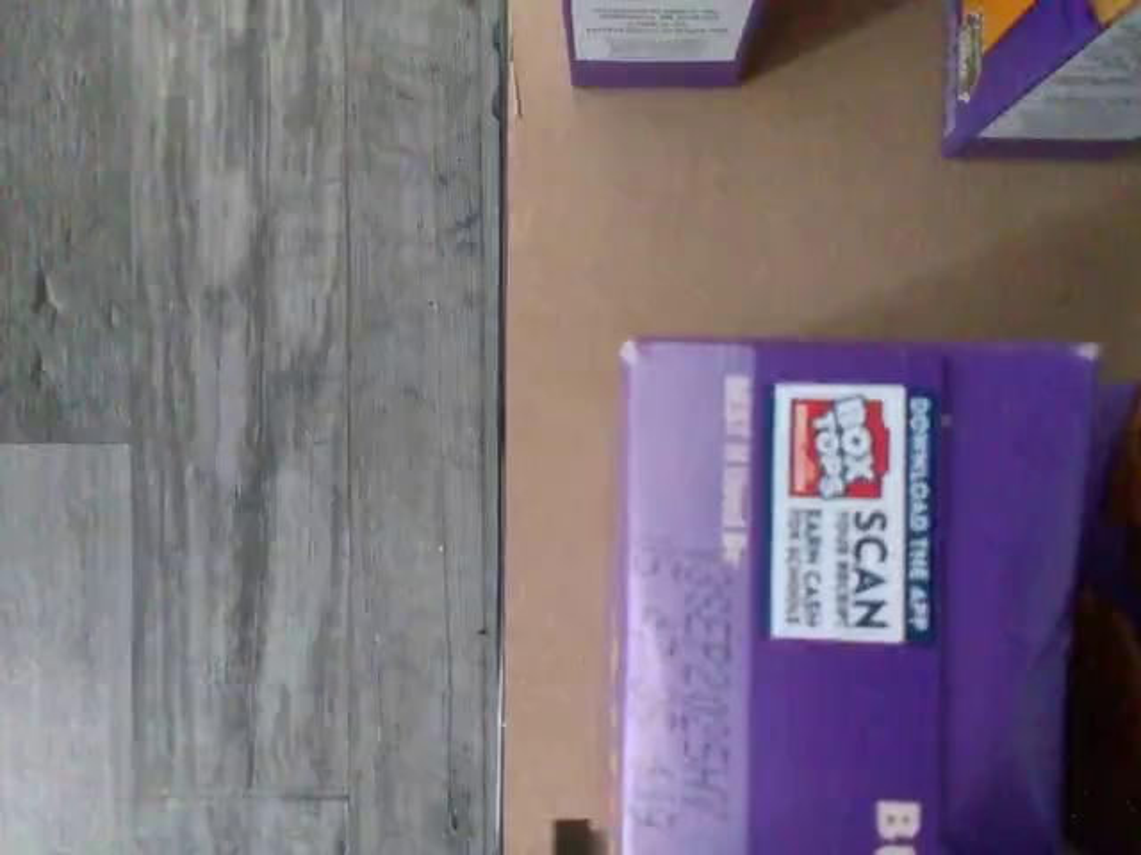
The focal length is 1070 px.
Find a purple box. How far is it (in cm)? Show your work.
Location: (853, 515)
Opposite edges: (616, 597), (1070, 603)
Apparent size = sqrt((1070 - 616)^2 + (603 - 597)^2) = 454 px
Real size ≈ 4.4 cm
Distance from the camera = focal length * real size / apparent size = 1070 * 4.4 / 454 = 10.4 cm
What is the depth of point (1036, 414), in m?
0.105
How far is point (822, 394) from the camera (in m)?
0.104
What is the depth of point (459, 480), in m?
0.378
